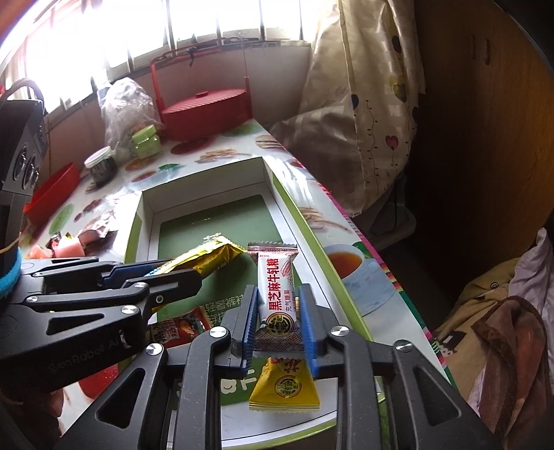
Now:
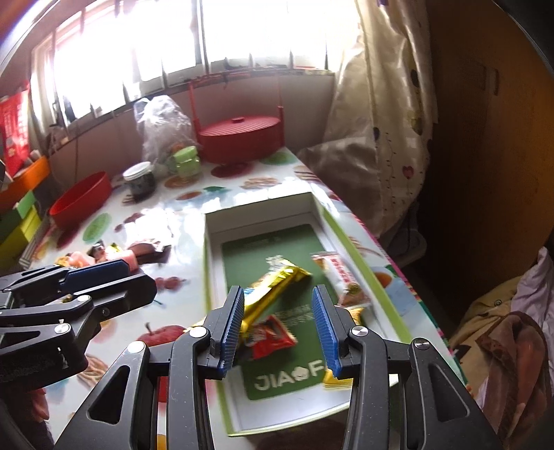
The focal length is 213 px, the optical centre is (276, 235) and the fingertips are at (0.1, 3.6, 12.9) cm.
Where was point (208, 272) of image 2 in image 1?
[137, 253]
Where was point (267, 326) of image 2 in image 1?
[184, 322]
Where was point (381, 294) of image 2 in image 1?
[335, 283]
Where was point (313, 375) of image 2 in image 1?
[243, 389]
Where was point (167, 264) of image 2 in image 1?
[111, 250]
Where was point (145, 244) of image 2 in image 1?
[91, 231]
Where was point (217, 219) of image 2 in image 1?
[156, 196]
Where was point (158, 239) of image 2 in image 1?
[103, 224]
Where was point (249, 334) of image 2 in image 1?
[158, 331]
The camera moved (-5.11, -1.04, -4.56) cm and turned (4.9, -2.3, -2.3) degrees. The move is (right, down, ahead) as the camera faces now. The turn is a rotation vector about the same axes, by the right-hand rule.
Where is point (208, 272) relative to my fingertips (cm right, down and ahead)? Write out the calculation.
In image 1: (137, 253)
Lens distortion: too large to triangulate
Depth: about 21.1 cm
Right of the camera: about -7.0 cm
Down from the camera: about 3.8 cm
From the fingertips = (right, down, depth) - fingertips = (-7.0, 3.8, 21.1) - (0.1, 3.6, 12.9) = (-7.1, 0.2, 8.2) cm
Between the fingers? no
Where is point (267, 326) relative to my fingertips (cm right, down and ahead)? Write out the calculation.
In image 1: (184, 322)
Lens distortion: too large to triangulate
Depth: about 16.9 cm
Right of the camera: about -0.8 cm
Down from the camera: about 7.7 cm
From the fingertips = (right, down, depth) - fingertips = (-0.8, 7.7, 16.9) - (0.1, 3.6, 12.9) = (-0.9, 4.1, 4.0) cm
Between the fingers? no
